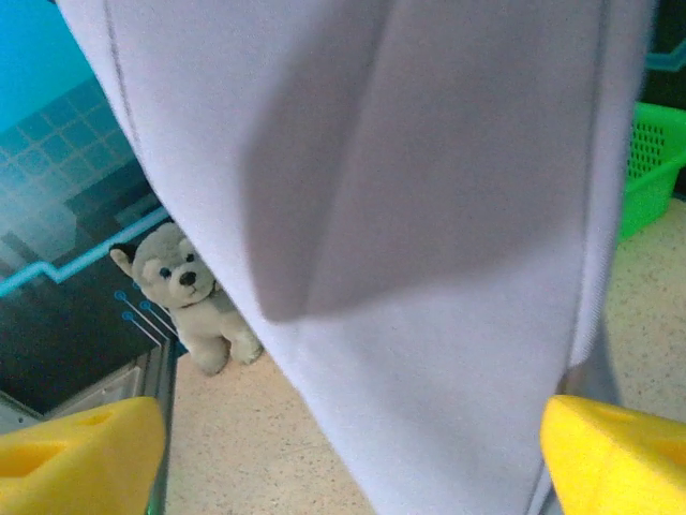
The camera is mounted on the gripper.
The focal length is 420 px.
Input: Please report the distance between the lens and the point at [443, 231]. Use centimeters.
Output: 9.5
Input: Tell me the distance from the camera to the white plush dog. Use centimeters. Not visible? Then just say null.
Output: 53.7
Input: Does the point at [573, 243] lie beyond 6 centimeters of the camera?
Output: Yes.
